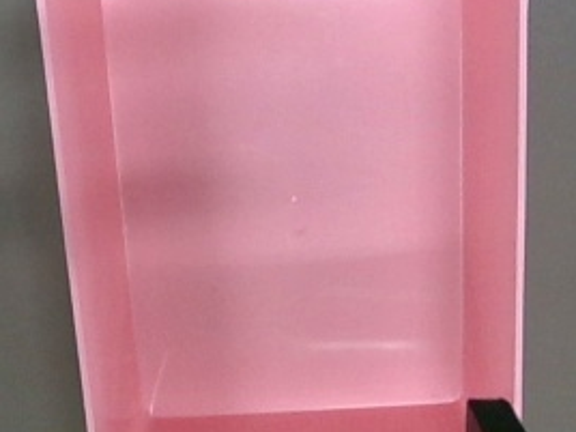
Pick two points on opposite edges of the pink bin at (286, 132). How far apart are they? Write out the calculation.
Physical span ≈ 24.1 cm
Opposite edges: (67, 251), (522, 227)
Span in the image = √((522 − 67)² + (251 − 227)²) = 456 px
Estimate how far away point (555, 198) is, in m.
0.53
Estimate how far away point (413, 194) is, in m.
0.53
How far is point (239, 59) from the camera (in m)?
0.51
